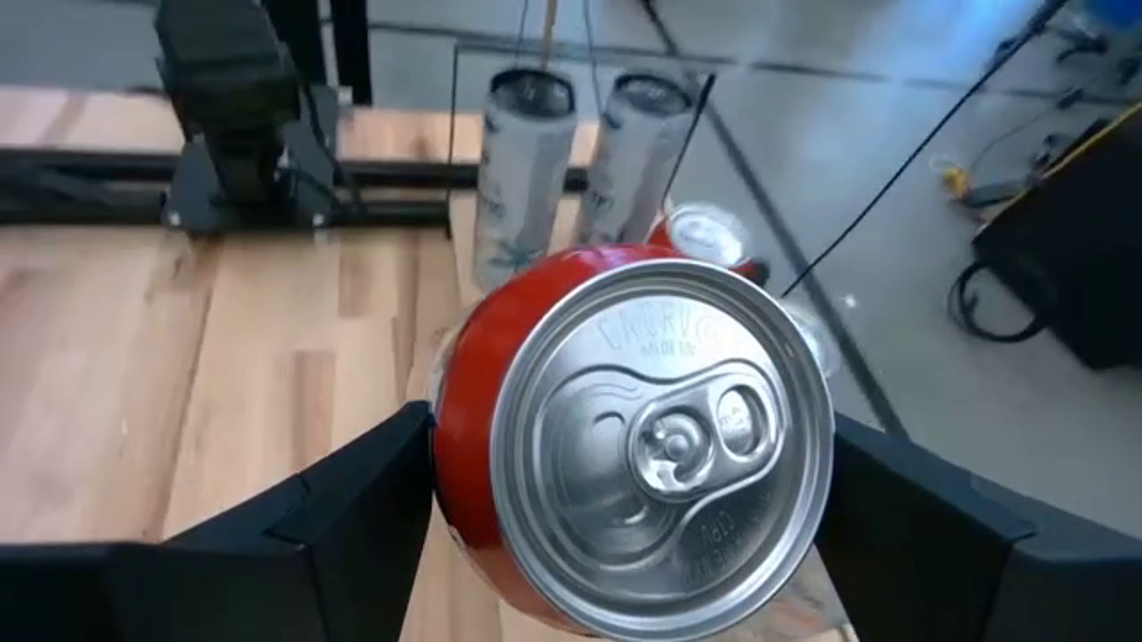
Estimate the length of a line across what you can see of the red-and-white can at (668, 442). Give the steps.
Real span ~ 6.1 cm
Edge pixels: (434, 442), (830, 442)
Span in pixels = 830 - 434 = 396 px
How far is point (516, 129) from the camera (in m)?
0.330
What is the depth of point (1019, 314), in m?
2.021
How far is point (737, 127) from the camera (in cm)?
245.8
